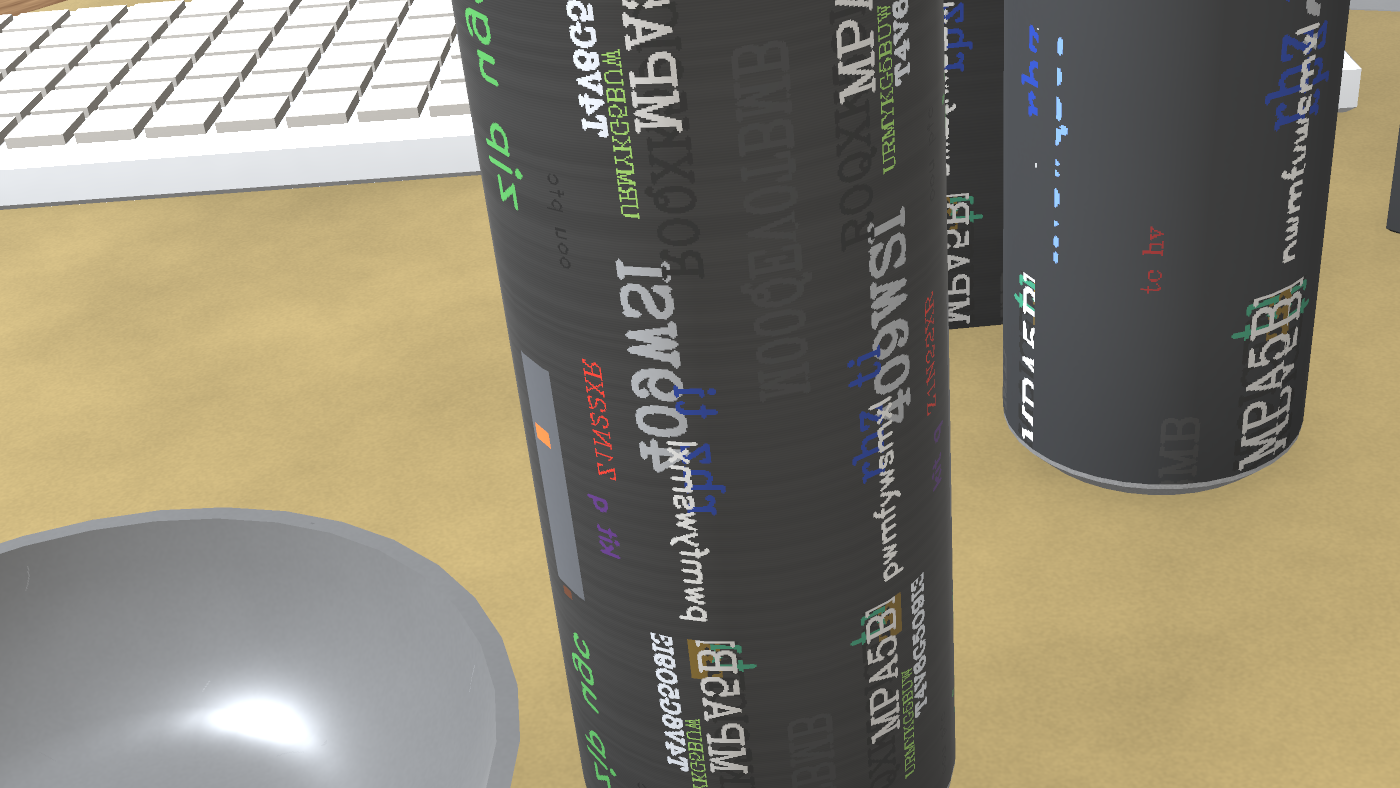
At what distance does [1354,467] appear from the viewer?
0.294m

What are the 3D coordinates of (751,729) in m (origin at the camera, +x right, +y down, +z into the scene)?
(0.006, 0.041, 0.204)

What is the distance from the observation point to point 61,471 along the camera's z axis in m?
0.332

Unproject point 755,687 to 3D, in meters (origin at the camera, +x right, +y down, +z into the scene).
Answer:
(0.007, 0.035, 0.201)

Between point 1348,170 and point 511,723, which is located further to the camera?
point 1348,170

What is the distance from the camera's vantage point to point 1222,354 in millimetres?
273

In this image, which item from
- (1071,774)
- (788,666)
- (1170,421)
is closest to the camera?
(788,666)

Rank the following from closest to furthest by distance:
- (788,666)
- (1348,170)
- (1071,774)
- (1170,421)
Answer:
1. (788,666)
2. (1071,774)
3. (1170,421)
4. (1348,170)

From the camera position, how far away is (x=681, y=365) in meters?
0.178

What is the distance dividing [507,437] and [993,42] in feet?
0.391

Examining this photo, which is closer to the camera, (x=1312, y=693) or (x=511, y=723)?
(x=511, y=723)

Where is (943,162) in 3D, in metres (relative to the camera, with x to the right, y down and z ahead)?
(0.027, -0.026, 0.187)

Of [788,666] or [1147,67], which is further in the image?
[1147,67]

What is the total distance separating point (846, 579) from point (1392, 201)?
0.731 ft

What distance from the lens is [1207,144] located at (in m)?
0.254

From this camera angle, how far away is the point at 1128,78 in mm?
251

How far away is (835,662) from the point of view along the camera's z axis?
20.1 cm

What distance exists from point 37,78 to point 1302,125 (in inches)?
14.44

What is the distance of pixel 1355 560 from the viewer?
272 millimetres

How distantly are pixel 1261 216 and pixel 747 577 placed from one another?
11.8 cm

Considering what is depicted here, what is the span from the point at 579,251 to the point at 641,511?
0.107 ft

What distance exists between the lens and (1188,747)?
240mm

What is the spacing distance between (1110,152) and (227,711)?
0.522 feet
